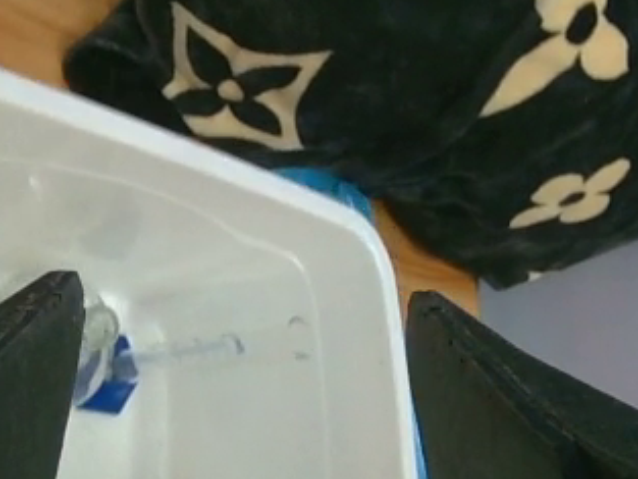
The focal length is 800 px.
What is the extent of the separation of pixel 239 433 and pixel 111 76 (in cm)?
26.0

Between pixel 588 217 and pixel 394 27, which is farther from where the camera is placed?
pixel 588 217

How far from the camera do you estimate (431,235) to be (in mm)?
807

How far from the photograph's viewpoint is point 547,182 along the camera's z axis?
2.272 feet

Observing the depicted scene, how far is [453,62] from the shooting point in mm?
553

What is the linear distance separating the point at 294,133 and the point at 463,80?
0.427ft

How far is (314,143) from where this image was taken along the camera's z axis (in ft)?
2.021

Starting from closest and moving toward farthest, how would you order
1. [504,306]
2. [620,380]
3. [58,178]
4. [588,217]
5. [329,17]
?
[58,178]
[329,17]
[588,217]
[620,380]
[504,306]

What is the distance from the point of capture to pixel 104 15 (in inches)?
22.81

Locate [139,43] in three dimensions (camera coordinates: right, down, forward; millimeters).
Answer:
(-129, -140, 556)

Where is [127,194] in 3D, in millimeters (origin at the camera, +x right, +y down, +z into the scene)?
(-93, -22, 378)

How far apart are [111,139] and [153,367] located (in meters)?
0.255

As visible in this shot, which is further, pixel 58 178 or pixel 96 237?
pixel 96 237

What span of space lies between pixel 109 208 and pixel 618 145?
1.537ft

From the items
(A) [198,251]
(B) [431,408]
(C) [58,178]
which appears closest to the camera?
(B) [431,408]

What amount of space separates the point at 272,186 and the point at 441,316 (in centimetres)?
27.8

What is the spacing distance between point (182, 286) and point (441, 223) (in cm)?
33.0

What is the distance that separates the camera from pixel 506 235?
2.561 ft

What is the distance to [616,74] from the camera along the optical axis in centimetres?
63.0

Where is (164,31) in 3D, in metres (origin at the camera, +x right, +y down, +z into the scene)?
(-0.113, -0.151, 0.565)

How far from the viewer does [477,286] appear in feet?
3.285

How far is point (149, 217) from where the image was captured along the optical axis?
1.334 feet

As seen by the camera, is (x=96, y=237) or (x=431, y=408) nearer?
(x=431, y=408)
